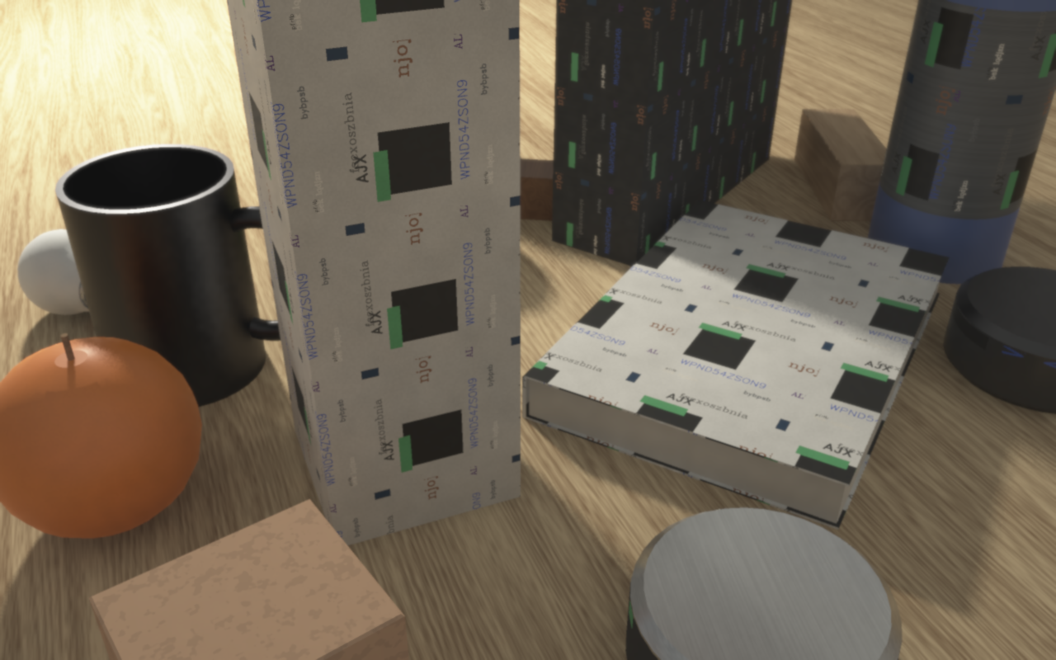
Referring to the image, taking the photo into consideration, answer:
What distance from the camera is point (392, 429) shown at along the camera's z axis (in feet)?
1.16

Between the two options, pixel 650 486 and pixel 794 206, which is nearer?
pixel 650 486

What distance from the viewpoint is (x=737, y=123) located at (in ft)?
2.04

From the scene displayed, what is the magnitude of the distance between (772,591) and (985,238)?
311 millimetres

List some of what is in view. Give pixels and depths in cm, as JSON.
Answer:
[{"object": "cube", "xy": [536, 189], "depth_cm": 60.1}, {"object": "book", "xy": [745, 356], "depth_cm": 44.2}]

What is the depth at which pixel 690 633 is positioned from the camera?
296 mm

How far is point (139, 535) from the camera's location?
37.9 centimetres

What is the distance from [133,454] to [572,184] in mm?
299

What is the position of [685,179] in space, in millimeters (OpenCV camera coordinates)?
(94, -90, 579)

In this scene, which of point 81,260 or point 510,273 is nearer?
point 510,273

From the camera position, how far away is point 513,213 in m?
0.33

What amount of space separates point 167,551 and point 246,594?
0.381 ft

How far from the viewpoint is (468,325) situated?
343 millimetres

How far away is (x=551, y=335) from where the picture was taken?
50.0cm

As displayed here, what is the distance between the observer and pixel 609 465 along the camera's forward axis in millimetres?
414

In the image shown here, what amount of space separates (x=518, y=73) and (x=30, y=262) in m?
0.31

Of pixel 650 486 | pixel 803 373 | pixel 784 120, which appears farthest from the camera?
pixel 784 120

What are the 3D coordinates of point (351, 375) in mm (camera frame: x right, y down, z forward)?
(-61, 16, 334)
